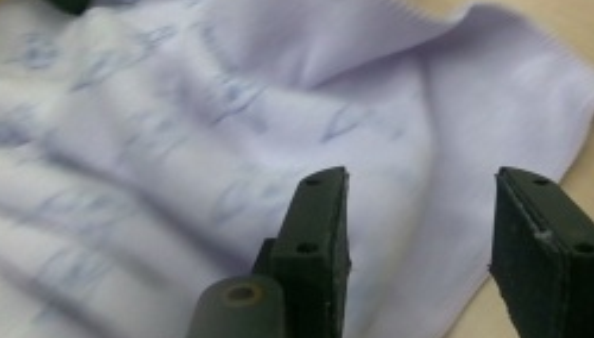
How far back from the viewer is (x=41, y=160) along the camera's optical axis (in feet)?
0.708

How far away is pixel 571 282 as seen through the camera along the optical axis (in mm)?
66

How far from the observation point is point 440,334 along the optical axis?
15.7 cm

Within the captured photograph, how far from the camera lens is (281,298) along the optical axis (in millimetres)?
69

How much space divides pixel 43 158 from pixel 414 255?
148mm

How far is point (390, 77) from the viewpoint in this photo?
21.6 cm

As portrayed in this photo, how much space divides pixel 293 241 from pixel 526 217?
0.038 meters

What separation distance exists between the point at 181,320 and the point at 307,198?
3.88 inches

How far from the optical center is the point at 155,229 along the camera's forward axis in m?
0.187

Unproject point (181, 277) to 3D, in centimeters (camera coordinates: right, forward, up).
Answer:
(-3.7, 17.7, -3.6)

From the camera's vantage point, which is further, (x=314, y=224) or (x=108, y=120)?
(x=108, y=120)

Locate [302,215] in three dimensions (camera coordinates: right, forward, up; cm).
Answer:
(0.1, 8.6, -0.8)

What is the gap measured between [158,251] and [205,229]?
2.0 centimetres

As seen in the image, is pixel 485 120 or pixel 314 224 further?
pixel 485 120

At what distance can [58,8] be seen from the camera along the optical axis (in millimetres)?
293

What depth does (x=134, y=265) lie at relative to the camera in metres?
0.182

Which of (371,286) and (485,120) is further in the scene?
(485,120)

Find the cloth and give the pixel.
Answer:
[169, 108]
